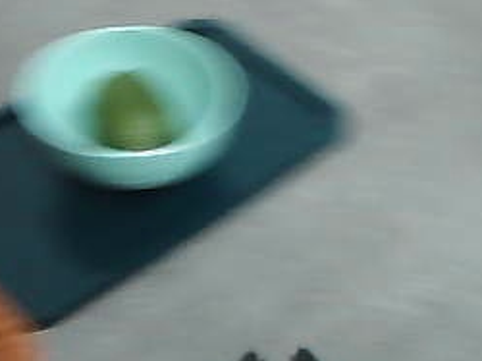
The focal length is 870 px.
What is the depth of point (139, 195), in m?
0.546
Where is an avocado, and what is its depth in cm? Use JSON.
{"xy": [133, 122], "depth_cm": 53.6}
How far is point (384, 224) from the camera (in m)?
0.541
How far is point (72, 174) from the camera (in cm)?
55.5
